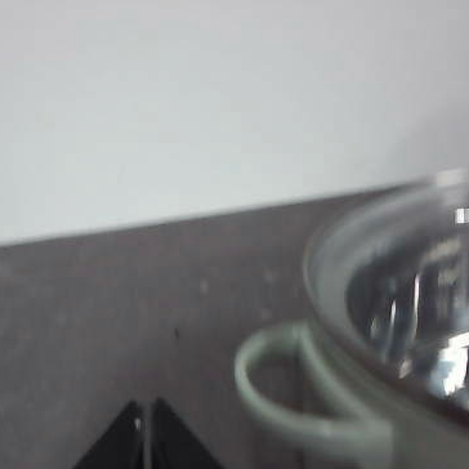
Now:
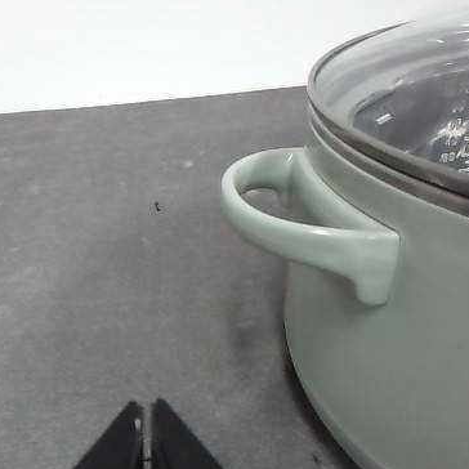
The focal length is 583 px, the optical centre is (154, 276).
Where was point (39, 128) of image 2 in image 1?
[63, 253]
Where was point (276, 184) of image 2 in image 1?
[284, 359]
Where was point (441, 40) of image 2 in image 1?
[422, 207]
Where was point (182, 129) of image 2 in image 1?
[196, 250]
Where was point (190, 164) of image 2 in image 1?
[205, 287]
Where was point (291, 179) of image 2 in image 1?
[297, 356]
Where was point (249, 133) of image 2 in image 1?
[259, 253]
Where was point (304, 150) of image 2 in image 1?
[307, 328]
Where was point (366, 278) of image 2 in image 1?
[368, 467]
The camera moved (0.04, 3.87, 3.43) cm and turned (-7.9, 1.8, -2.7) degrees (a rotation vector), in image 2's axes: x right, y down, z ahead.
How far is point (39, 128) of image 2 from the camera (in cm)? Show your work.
Same point in image 1: (63, 253)
Lens distortion: small
Corrected for the turn = (63, 253) rotated by (7.9, -1.8, 2.7) degrees = (46, 166)
Parallax in y = 166 − 128 = 38 px
Pixels from centre = 166 − 276 = -110 px
Depth = (focal length × move down − pixels from centre × move ahead) ÷ parallax = (583 × 3.87 − (-110) × 3.43) ÷ 38 = (2256.21 − (-377.3)) ÷ 38 = 2633.51 ÷ 38 = 69.3 cm
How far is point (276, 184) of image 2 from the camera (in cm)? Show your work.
Same point in image 1: (284, 359)
Lens distortion: small
Corrected for the turn = (284, 359) rotated by (7.9, -1.8, 2.7) degrees = (262, 283)
Parallax in y = 283 − 184 = 99 px
Pixels from centre = 283 − 276 = 7 px
Depth = (focal length × move down − pixels from centre × move ahead) ÷ parallax = (583 × 3.87 − 7 × 3.43) ÷ 99 = (2256.21 − 24.01) ÷ 99 = 2232.2 ÷ 99 = 22.5 cm
